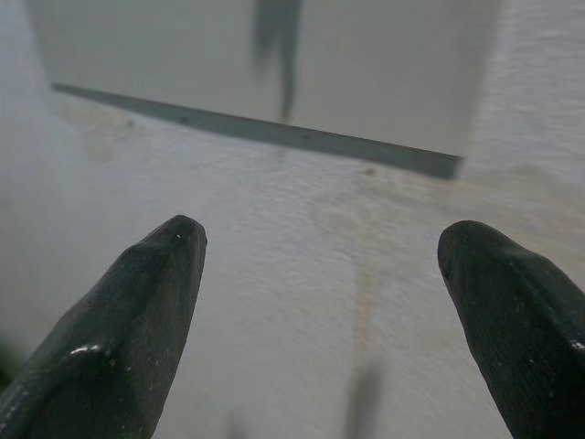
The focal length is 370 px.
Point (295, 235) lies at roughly 192 millimeters from the camera.
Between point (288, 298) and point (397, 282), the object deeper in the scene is point (288, 298).
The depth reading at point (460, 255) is 90 millimeters.
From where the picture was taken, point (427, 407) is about 189 millimeters away.
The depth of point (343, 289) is 188 millimeters.
